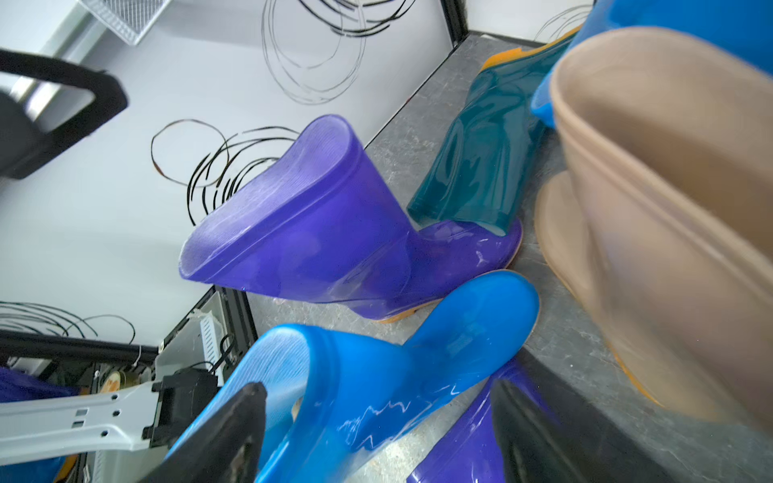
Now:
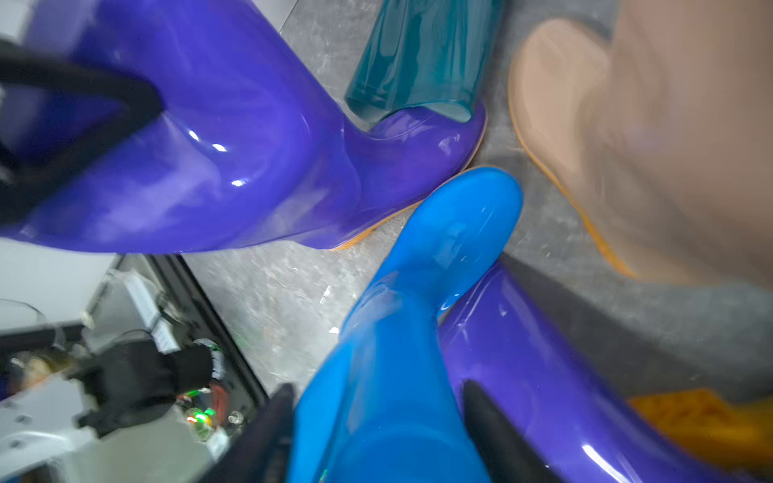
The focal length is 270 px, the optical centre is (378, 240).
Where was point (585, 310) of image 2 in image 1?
[612, 433]
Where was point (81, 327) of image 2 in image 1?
[156, 354]
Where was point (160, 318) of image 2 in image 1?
[222, 357]
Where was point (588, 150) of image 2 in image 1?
[596, 275]
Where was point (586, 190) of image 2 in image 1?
[598, 309]
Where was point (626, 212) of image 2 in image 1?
[629, 334]
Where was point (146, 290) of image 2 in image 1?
[215, 331]
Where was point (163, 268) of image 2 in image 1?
[232, 315]
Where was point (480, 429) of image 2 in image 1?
on the gripper
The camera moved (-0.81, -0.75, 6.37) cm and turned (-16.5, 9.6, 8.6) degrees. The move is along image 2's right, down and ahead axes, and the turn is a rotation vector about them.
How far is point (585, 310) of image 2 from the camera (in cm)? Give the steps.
Same point in image 1: (612, 433)
Lens distortion: small, but non-square pixels can throw off triangulation
Depth: about 25.2 cm
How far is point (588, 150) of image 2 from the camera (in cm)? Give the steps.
Same point in image 1: (596, 275)
Lens distortion: small
Without the rotation = (596, 275) rotated by (16.5, -9.6, -8.6) degrees = (530, 170)
Disparity in x = 530 - 588 = -58 px
Pixels from centre = 530 - 378 = 152 px
Depth = (focal length * move right - pixels from centre * move ahead) / disparity = (270 * (-0.81) - 152 * 6.37) / (-58) = (-218.7 - 968.24) / (-58) = -1186.94 / (-58) = 20.5 cm
